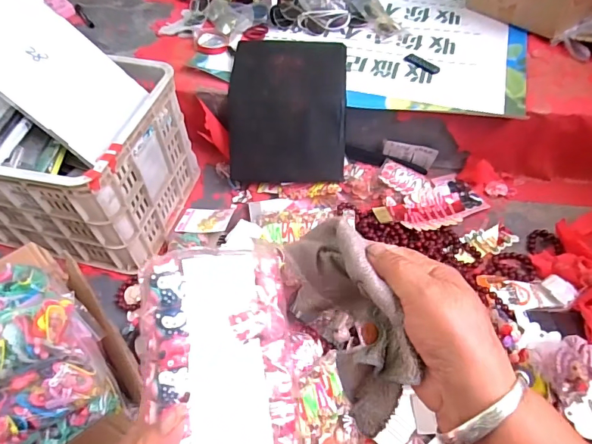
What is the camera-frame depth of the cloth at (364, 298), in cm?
31.4
